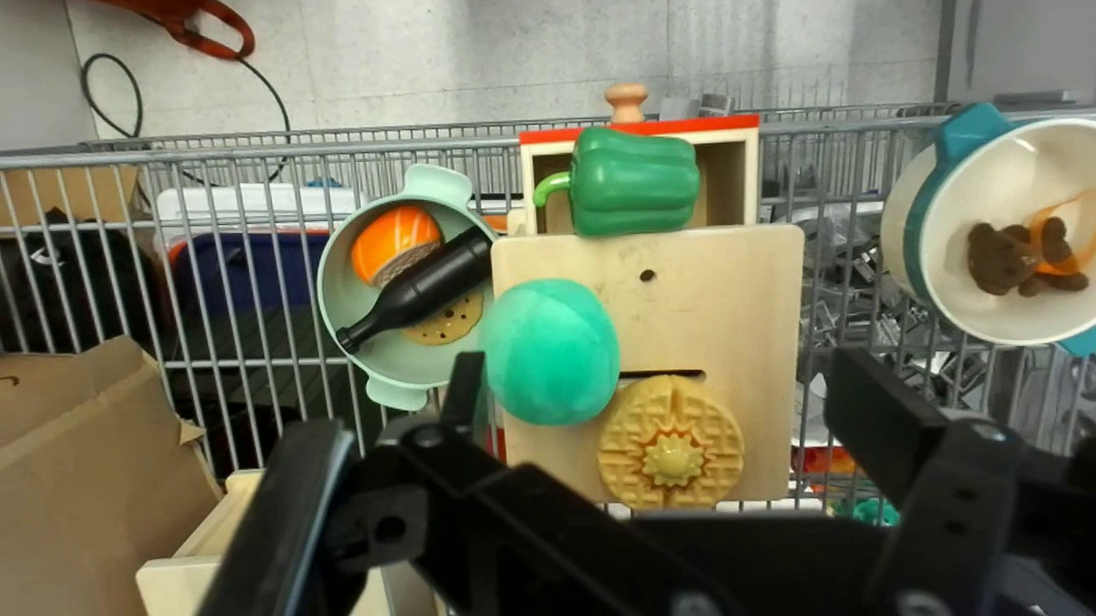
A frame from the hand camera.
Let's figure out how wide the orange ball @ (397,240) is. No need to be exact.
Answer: I'd estimate 3 centimeters.
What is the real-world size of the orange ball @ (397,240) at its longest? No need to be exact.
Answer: I'd guess 6 centimeters.
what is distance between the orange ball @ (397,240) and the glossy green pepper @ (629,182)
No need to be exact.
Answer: Straight line: 16 centimeters.
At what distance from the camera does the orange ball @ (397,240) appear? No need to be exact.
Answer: Its depth is about 37 centimeters.
